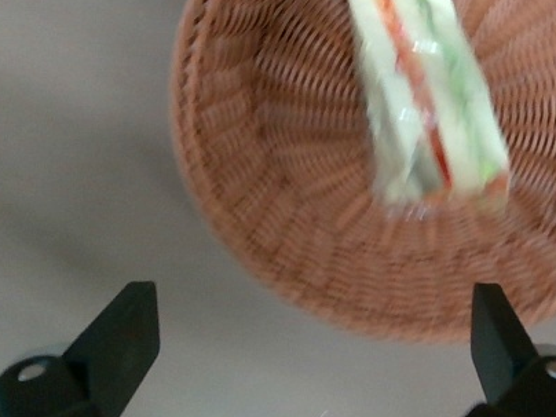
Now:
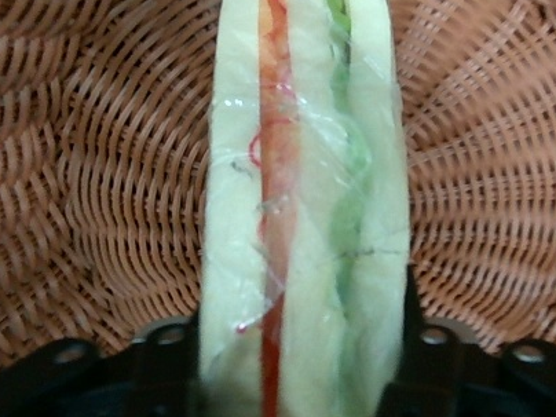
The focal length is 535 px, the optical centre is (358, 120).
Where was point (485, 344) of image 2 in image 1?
[547, 189]
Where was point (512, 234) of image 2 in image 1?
[553, 108]
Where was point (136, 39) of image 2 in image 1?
[293, 25]
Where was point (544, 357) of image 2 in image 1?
on the gripper
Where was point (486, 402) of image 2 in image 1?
on the gripper
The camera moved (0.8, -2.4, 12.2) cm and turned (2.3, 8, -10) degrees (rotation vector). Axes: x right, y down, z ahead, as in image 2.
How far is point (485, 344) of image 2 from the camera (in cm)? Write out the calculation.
In image 1: (547, 189)
Lens distortion: small
Without the rotation = (547, 189) rotated by (-2.3, -8, 10) degrees = (452, 233)
Shift in y = 233 - 344 = -111 px
Pixels from centre = 233 - 120 = 113 px
Depth = (focal length · move down - pixels from centre · move ahead) / shift = (535 · (-2.4) - 113 · 12.2) / (-111) = (-1284 - 1378.6) / (-111) = -2662.6 / (-111) = 24.0 cm
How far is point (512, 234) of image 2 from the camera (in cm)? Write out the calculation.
In image 1: (553, 108)
Lens distortion: small
Without the rotation = (553, 108) rotated by (-2.3, -8, 10) degrees = (470, 156)
Shift in y = 156 - 234 = -78 px
Pixels from centre = 156 - 120 = 36 px
Depth = (focal length · move down - pixels from centre · move ahead) / shift = (535 · (-2.4) - 36 · 12.2) / (-78) = (-1284 - 439.2) / (-78) = -1723.2 / (-78) = 22.1 cm
